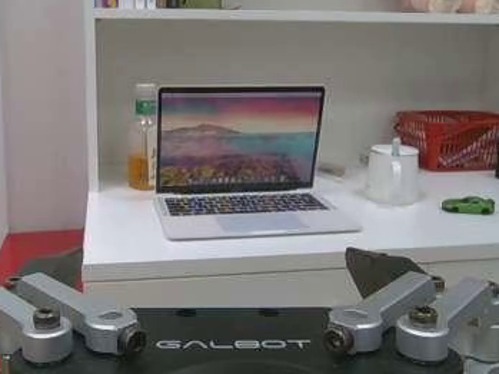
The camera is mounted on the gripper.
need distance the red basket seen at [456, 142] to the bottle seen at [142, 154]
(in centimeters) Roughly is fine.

Approximately 70 cm.

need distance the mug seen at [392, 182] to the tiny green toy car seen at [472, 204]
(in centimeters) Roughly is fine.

Approximately 13 cm.

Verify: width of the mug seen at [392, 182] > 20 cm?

no

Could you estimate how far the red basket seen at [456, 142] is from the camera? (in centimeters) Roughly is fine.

Looks like 124 cm.

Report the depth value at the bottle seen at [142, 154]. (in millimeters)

1086 mm or so.

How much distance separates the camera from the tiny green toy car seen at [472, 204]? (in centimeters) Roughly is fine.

Close to 96 cm.

